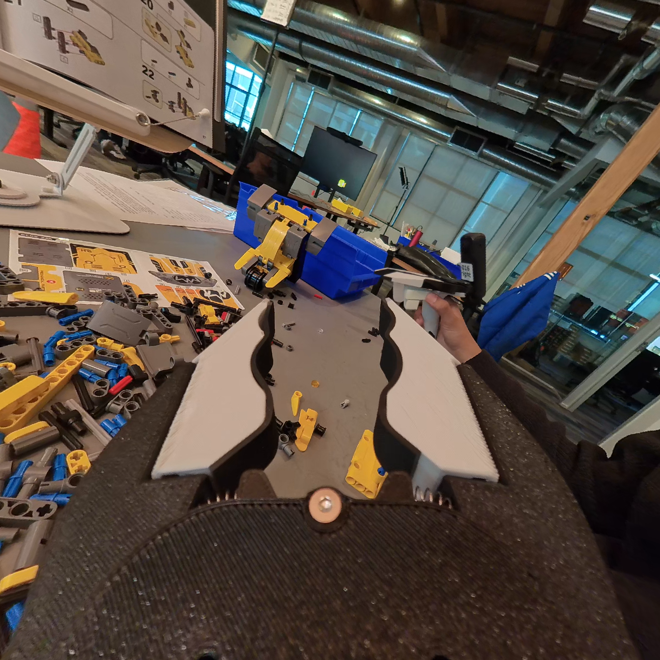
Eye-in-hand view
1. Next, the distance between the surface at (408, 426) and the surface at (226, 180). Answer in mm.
Close to 2465 mm.
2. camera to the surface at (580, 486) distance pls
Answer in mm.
I'd estimate 331 mm.
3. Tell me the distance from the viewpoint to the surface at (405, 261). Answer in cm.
It's 168.3 cm away.
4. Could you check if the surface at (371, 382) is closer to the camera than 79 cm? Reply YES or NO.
YES
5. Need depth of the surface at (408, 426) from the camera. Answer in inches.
It's 2.8 in away.
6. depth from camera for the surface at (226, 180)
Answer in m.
The depth is 2.095 m.
